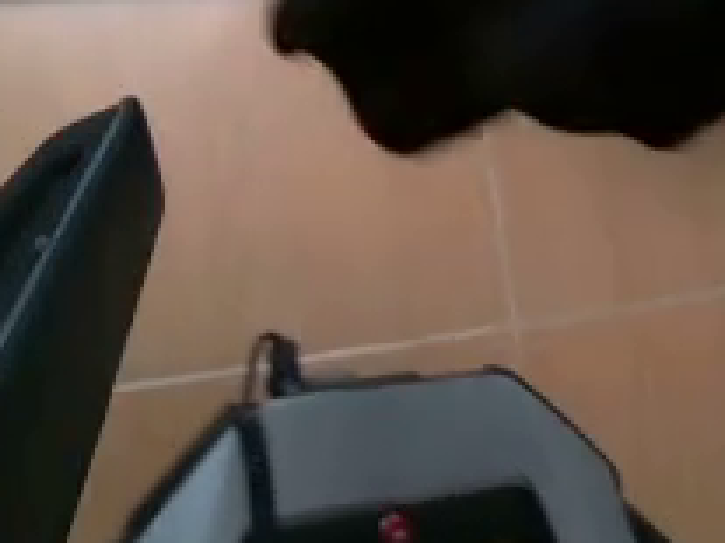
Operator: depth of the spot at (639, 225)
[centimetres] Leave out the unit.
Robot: 142.0
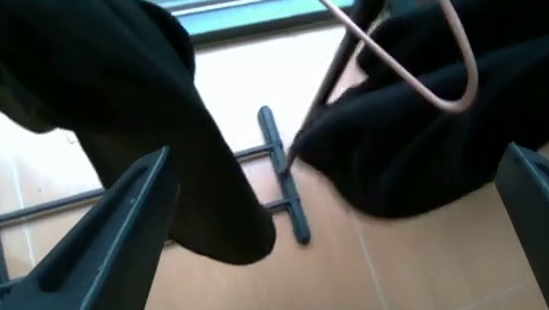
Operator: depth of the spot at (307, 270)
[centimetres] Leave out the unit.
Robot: 119.3
